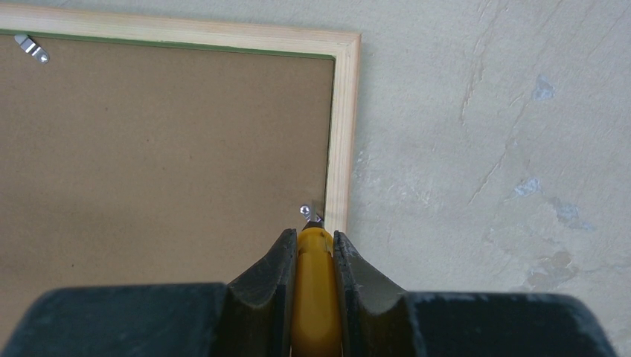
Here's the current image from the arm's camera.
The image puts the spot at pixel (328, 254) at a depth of 116 millimetres.
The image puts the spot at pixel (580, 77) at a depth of 224 millimetres.
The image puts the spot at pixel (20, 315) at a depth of 215 millimetres.
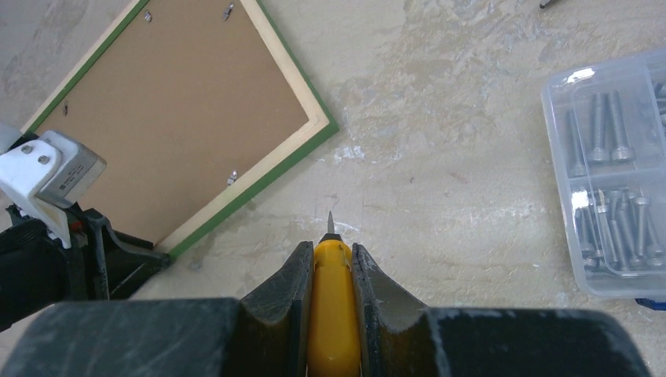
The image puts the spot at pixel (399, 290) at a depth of 92 millimetres.
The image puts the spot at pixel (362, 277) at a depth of 101 millimetres.
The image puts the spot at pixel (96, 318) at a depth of 33 millimetres.
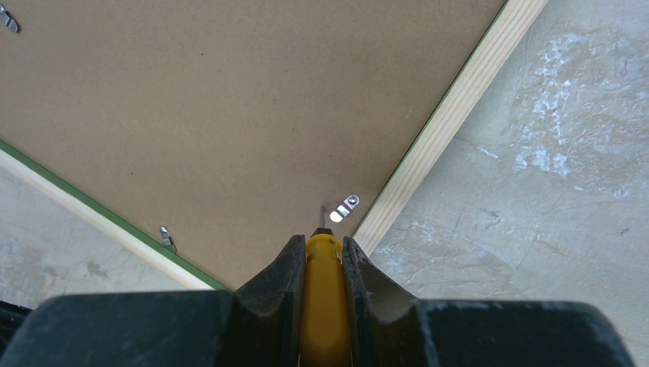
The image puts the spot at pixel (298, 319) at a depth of 90 millimetres.
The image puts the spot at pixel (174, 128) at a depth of 226 millimetres.
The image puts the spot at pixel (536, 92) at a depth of 178 millimetres.
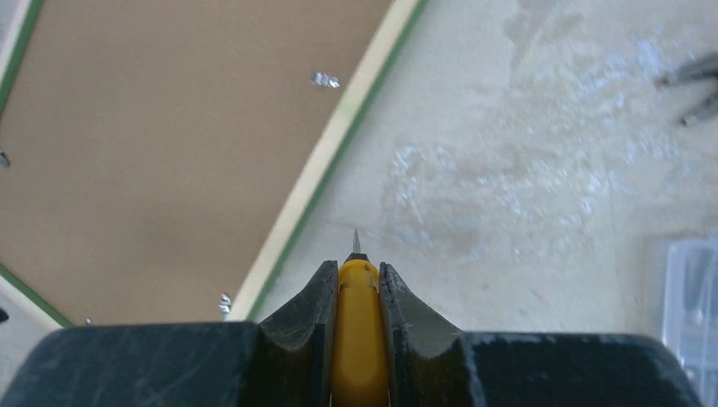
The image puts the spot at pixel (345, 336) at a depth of 97 millimetres.
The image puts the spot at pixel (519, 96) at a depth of 250 millimetres.
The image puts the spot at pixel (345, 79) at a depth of 270 millimetres.
